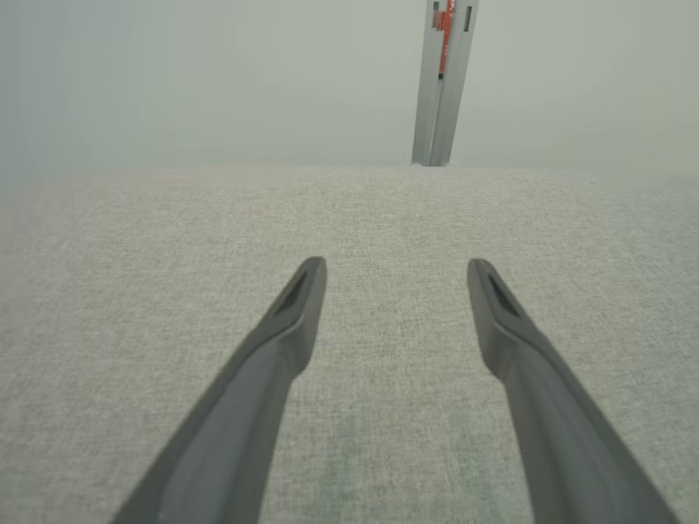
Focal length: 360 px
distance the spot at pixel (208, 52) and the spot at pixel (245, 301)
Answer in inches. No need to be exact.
20 inches
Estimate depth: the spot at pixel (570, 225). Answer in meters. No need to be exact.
0.26 meters
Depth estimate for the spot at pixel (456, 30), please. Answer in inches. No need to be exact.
21 inches
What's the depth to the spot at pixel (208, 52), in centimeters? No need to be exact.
55 centimeters
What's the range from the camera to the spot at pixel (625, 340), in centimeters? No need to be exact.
17 centimeters
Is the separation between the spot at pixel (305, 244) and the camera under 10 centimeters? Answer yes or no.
No
